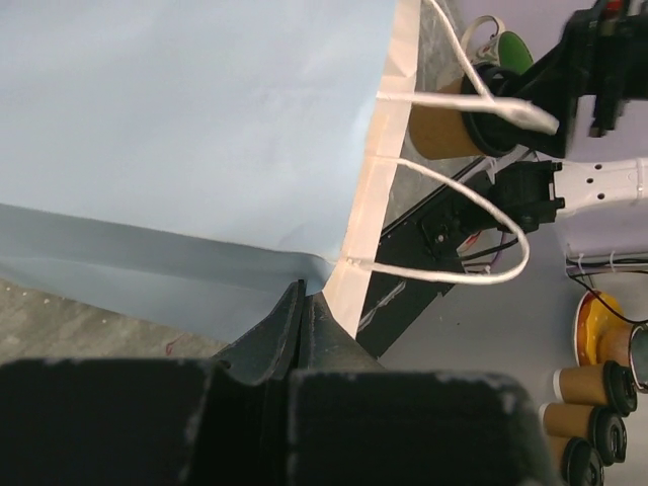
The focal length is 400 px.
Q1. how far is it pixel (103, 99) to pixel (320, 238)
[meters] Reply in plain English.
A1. Best guess: 0.110 m.

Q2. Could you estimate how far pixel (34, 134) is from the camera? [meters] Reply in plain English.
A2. Its depth is about 0.158 m.

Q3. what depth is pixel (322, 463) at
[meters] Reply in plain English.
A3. About 0.028 m from the camera.

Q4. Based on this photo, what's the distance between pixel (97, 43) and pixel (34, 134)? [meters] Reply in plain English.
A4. Somewhere around 0.052 m.

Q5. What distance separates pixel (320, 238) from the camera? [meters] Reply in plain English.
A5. Its depth is about 0.132 m.

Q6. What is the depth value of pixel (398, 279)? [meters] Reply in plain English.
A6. Somewhere near 0.519 m.

